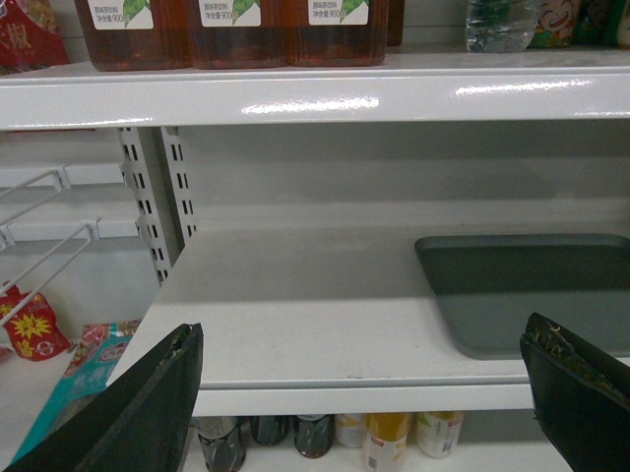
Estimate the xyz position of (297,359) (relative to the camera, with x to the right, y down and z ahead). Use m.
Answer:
(-0.029, 0.124, 0.430)

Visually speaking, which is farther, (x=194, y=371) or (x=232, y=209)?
(x=232, y=209)

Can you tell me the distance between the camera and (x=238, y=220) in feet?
2.231

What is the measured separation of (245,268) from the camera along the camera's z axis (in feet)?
1.934

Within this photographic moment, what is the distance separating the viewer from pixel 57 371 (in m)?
0.716

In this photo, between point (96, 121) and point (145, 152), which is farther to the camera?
point (145, 152)

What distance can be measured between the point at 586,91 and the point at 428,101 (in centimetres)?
10.0

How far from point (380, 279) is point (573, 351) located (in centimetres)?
47.2

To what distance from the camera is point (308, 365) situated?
42.2 cm

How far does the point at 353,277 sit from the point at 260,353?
0.594ft

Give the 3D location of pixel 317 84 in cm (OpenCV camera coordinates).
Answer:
(-0.4, -10.2, 25.2)

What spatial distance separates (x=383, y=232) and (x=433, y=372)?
0.301 metres

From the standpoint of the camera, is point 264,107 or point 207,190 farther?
point 207,190

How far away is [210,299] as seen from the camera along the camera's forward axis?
1.729ft

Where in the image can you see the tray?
(531,296)

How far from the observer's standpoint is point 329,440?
61.7cm

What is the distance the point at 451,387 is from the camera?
0.395 m

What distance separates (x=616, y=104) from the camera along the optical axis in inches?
10.08
